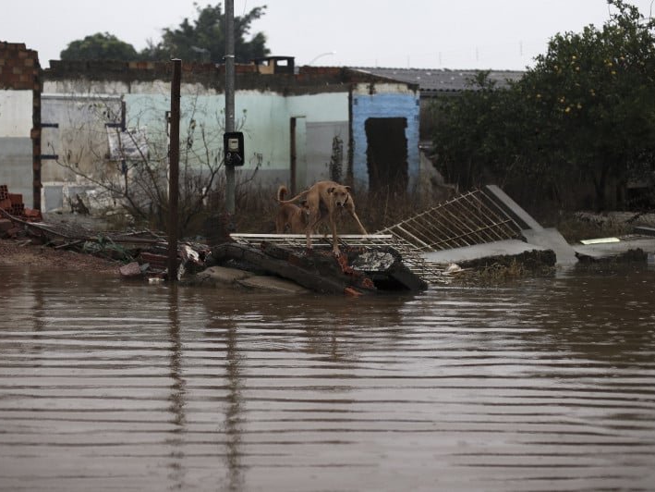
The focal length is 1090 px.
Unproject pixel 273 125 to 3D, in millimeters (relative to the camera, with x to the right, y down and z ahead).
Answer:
(-1410, -3171, 28563)

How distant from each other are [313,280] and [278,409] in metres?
6.58

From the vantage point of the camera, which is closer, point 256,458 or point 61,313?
point 256,458

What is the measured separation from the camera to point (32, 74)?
979 inches

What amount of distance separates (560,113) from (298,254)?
13.0m

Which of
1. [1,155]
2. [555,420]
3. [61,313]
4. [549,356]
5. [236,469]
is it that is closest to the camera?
[236,469]

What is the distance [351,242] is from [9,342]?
6753 millimetres

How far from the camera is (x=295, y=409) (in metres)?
6.45

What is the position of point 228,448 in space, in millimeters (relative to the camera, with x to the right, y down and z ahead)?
(-511, 1044, 5611)

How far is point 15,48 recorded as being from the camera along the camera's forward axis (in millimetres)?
24867

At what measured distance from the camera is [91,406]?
650 centimetres

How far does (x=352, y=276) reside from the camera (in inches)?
512

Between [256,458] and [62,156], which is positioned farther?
[62,156]

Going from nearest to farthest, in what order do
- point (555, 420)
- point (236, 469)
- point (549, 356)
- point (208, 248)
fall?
point (236, 469) → point (555, 420) → point (549, 356) → point (208, 248)

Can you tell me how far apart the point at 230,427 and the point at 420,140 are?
24876mm

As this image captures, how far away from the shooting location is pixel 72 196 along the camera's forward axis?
83.8ft

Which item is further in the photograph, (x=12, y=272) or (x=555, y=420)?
(x=12, y=272)

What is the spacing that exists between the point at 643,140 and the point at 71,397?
59.8ft

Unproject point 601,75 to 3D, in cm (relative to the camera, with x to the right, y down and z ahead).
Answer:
(610, -379, 2425)

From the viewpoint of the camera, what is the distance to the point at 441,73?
38.3 m

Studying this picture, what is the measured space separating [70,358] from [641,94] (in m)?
17.3

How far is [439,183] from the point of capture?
91.5ft

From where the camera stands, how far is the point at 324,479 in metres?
5.09
